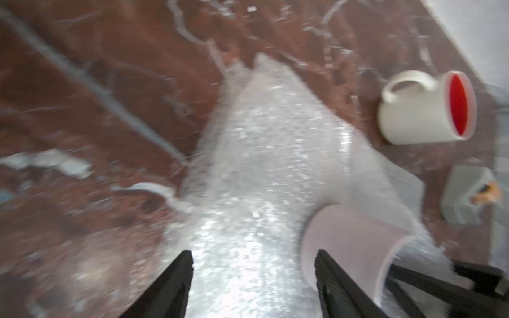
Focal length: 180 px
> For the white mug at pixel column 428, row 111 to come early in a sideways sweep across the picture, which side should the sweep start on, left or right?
Right.
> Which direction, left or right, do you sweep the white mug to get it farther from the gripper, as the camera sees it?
Right.
